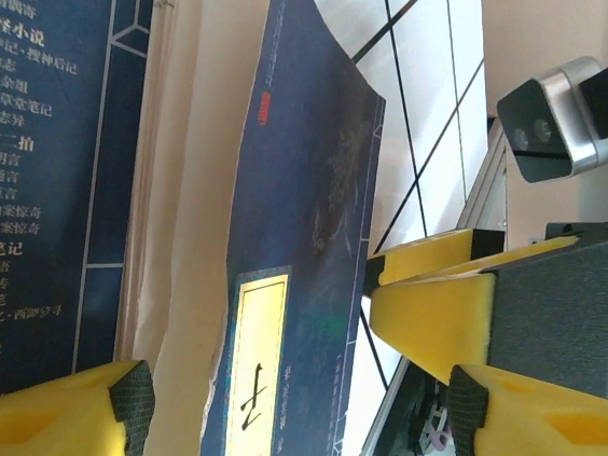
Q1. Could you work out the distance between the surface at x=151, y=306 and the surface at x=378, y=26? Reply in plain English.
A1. About 0.180 m.

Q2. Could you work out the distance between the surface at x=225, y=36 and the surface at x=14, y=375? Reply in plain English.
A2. About 0.099 m.

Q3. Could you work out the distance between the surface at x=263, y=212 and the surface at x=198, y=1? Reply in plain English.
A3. About 0.058 m.

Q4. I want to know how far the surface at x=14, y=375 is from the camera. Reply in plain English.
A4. Around 0.082 m.

